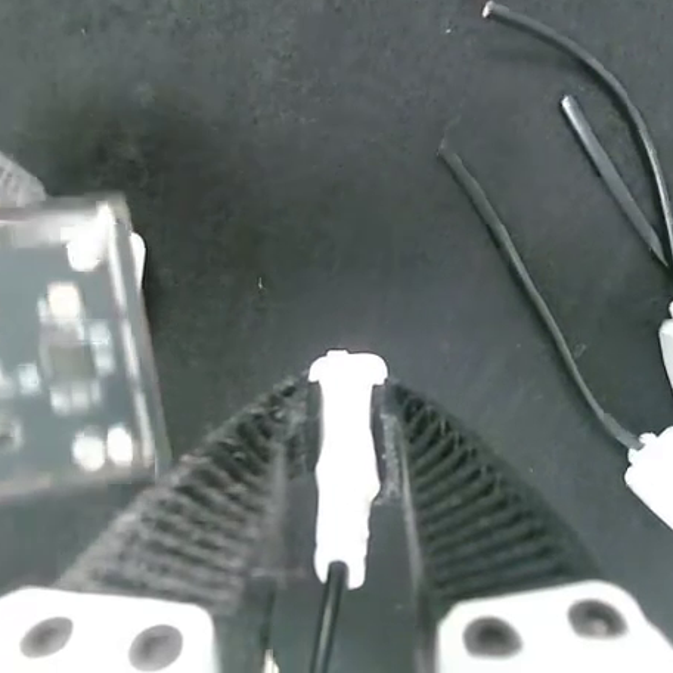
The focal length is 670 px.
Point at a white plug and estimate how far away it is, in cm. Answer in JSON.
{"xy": [343, 468], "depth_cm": 12.1}
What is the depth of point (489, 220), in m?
0.223
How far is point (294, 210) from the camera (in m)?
0.217
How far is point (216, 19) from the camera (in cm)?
20.2
